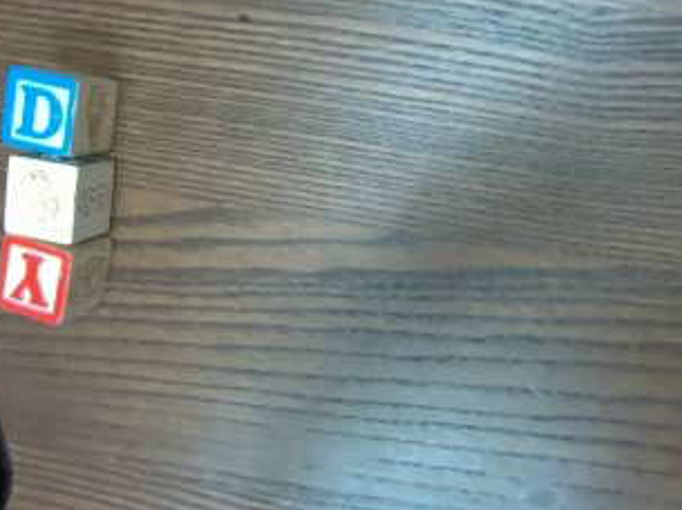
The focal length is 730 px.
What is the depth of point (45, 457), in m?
0.322
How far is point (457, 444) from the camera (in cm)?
28.2
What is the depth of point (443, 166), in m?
0.272
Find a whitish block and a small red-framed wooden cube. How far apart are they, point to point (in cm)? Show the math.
Whitish block: at (59, 191), depth ≈ 27.2 cm
Small red-framed wooden cube: at (50, 289), depth ≈ 27.7 cm
Gap across the image ≈ 3.8 cm
Depth gap = 27.7 - 27.2 = 0.5 cm
Straight-line distance = √(gap across the image² + depth gap²) = √(3.8² + 0.5²) = 3.8 cm
